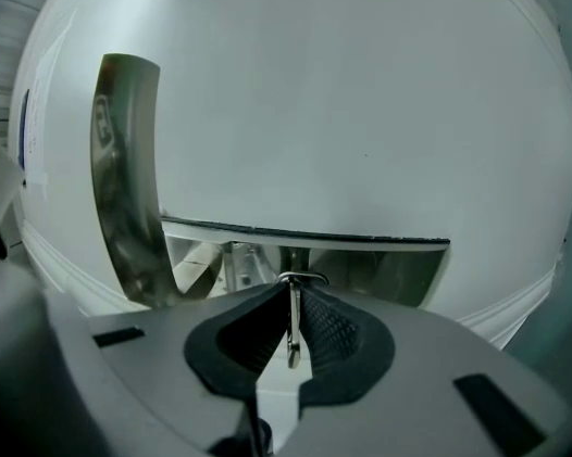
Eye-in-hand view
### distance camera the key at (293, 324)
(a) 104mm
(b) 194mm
a

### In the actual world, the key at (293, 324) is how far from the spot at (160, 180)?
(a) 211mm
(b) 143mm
b

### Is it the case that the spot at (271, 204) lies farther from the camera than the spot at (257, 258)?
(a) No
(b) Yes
a

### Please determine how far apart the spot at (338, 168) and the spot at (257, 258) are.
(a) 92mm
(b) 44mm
a

